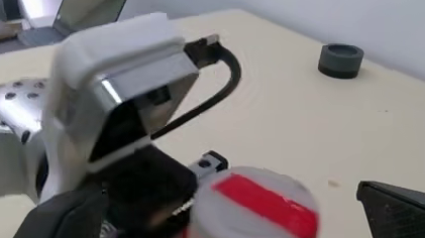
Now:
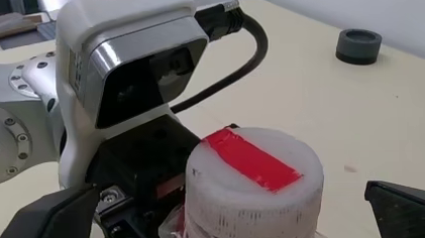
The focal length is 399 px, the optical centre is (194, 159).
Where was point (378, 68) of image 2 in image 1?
[360, 82]
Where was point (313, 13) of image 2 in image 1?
[296, 26]
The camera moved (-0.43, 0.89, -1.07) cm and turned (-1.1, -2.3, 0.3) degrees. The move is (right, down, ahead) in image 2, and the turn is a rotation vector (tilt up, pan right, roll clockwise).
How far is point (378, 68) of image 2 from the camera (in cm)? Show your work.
In image 1: (360, 82)
Lens distortion: small
Corrected for the turn = (360, 82) rotated by (1.1, 2.3, -0.3) degrees = (379, 72)
Parallax in y = 72 - 68 = 4 px, too small to triangulate
Depth ≈ 63.0 cm
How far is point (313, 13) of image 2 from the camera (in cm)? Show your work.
In image 1: (296, 26)
Lens distortion: small
Corrected for the turn = (296, 26) rotated by (1.1, 2.3, -0.3) degrees = (313, 15)
Parallax in y = 15 - 13 = 2 px, too small to triangulate
Depth ≈ 81.8 cm
